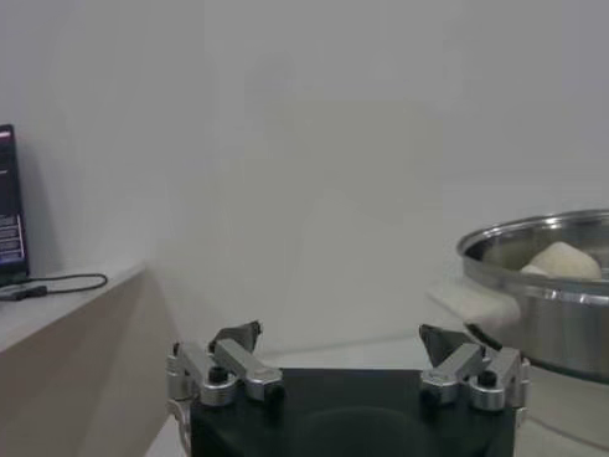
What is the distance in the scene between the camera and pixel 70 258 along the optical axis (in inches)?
28.77

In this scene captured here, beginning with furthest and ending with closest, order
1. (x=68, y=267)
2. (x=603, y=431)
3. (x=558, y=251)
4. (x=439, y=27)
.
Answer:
(x=68, y=267) → (x=439, y=27) → (x=558, y=251) → (x=603, y=431)

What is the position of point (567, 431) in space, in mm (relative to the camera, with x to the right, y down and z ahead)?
(203, 156, 300)

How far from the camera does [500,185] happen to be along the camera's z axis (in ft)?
2.223

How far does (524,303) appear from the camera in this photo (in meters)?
0.304

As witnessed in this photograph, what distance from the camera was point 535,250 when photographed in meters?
0.464

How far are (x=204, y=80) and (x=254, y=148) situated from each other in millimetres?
139

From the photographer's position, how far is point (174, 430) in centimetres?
56.7

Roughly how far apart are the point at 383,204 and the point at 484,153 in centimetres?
19.0

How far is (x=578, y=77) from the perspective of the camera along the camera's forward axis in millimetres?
649

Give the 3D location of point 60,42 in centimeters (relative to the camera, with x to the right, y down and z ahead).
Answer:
(-40.4, -30.6, 69.2)

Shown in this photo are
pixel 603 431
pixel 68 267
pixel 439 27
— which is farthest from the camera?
pixel 68 267

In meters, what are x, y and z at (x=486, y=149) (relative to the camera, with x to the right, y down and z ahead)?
(0.308, -0.133, 0.672)

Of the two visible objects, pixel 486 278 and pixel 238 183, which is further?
pixel 238 183

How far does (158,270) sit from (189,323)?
109 millimetres

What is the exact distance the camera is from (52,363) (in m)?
0.757

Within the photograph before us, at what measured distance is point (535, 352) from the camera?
30.3cm

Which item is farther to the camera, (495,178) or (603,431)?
(495,178)

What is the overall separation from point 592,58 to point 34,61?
0.926 m

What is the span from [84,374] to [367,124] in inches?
26.51

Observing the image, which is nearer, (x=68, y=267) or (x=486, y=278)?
(x=486, y=278)

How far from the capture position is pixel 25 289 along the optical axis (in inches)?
22.29

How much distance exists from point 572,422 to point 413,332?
1.382 ft
